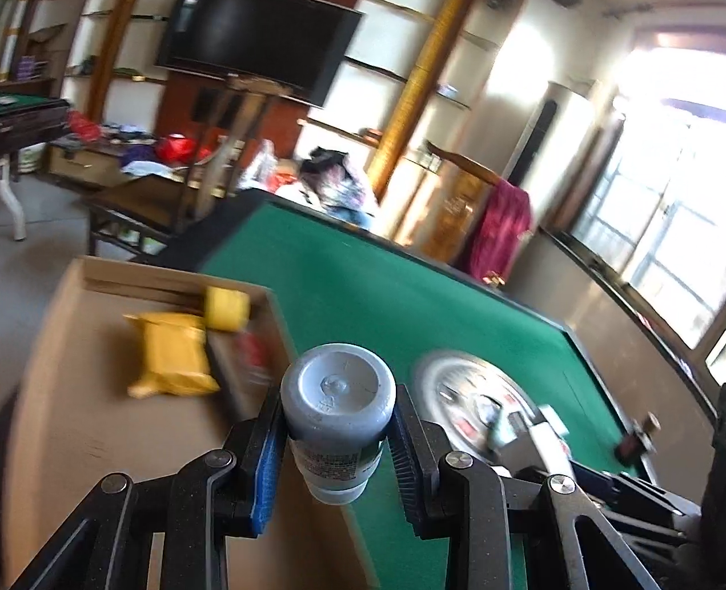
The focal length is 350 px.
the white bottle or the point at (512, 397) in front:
white bottle
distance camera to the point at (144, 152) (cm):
180.8
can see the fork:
0
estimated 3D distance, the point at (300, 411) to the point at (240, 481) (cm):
2.9
